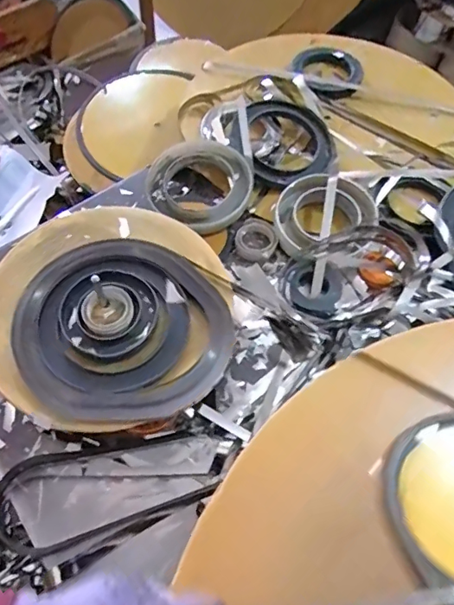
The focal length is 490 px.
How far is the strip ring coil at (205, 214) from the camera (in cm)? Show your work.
Edges: (146, 189), (253, 189)
Real size ≈ 15.0 cm
Apparent size = 253 − 146 = 107 px
Depth = focal length × real size / apparent size = 490 × 15.0 / 107 = 68.7 cm
